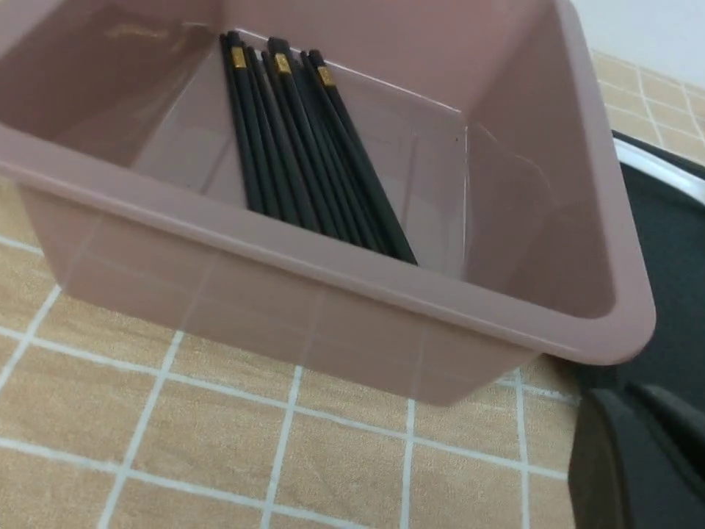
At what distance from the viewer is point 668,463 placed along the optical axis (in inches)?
3.58

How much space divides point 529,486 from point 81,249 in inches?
7.33

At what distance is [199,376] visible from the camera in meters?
0.245

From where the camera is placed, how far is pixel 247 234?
176 millimetres

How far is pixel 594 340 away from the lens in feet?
0.626

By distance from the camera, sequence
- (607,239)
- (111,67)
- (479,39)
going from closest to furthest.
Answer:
1. (607,239)
2. (111,67)
3. (479,39)

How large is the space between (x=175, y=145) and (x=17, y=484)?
0.179m

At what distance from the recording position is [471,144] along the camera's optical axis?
1.369ft

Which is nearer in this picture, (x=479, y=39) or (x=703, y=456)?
(x=703, y=456)

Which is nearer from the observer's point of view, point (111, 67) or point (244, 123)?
point (111, 67)

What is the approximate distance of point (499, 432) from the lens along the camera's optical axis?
27.1 centimetres

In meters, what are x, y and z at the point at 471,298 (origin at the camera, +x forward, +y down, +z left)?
(0.185, 0.010, -0.033)

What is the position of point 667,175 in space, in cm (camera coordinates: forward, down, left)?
(44.3, -5.9, -21.1)

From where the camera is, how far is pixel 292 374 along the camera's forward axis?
0.258 m

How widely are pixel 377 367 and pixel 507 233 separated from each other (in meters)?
0.111

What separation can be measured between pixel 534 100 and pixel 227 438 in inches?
9.45

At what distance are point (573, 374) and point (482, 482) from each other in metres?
0.083

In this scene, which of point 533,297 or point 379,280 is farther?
point 533,297

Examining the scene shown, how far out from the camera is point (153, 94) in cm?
33.3

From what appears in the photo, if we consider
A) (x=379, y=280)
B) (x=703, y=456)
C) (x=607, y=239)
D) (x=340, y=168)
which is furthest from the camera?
(x=340, y=168)

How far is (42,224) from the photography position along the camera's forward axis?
20.6 centimetres

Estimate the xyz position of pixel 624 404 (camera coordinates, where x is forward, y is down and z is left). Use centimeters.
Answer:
(10.6, 2.3, -4.4)

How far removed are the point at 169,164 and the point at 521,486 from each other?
212 millimetres
